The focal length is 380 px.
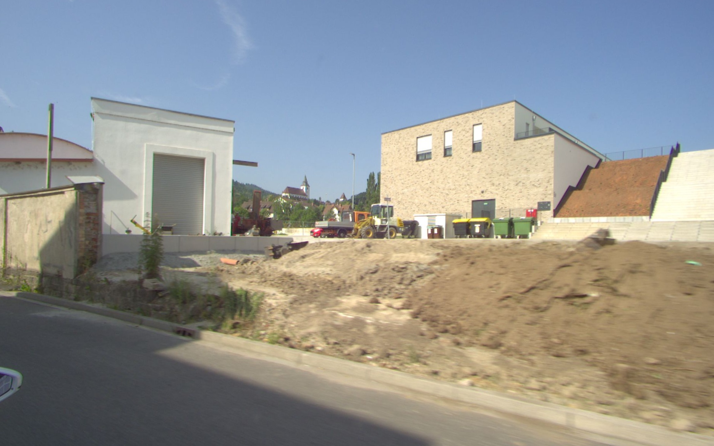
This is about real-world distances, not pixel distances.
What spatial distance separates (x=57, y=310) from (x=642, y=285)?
10.1 m

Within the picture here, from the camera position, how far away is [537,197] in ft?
98.4

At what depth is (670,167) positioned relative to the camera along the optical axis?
1170 inches

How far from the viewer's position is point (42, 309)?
298 inches

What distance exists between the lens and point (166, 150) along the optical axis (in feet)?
59.5

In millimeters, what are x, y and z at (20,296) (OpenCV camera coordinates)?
(-8075, 1685, 8908)

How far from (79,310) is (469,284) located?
7.69 m

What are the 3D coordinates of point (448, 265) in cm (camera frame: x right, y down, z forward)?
(186, 84, 764)

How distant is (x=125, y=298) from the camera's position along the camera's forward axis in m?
7.30

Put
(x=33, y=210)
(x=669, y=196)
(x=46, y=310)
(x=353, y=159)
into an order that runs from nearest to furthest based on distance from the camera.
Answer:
(x=46, y=310) < (x=33, y=210) < (x=669, y=196) < (x=353, y=159)

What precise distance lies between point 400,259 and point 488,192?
26.4m

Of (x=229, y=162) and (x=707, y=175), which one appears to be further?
(x=707, y=175)

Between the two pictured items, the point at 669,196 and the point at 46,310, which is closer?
the point at 46,310

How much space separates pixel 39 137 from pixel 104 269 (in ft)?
78.1

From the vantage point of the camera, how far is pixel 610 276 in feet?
15.9

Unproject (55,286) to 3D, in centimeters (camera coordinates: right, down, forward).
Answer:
(-730, 148, 901)

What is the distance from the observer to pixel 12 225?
10880mm

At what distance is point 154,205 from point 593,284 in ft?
61.4

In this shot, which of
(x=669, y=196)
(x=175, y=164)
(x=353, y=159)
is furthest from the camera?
(x=353, y=159)

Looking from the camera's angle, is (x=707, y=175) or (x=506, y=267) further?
(x=707, y=175)

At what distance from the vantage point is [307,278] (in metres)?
8.20

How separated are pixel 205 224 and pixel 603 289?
17.8m

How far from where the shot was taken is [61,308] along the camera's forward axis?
7709 millimetres
